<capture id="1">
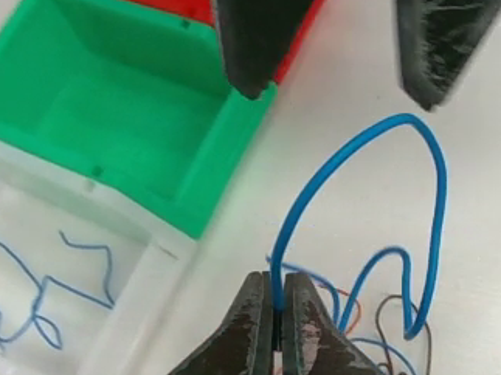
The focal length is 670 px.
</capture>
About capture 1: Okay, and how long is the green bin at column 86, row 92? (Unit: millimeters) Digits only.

183

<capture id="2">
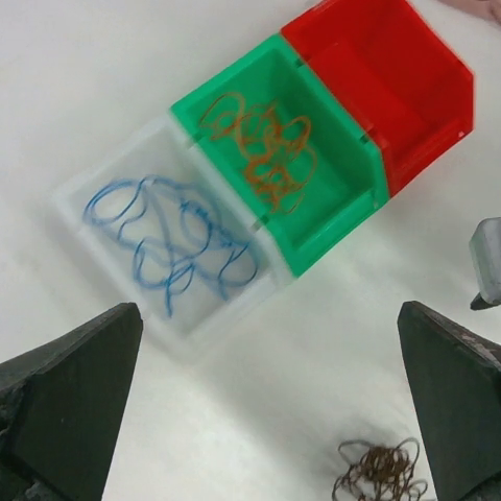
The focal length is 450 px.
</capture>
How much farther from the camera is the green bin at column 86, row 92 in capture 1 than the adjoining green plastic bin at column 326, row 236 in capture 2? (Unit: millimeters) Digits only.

99

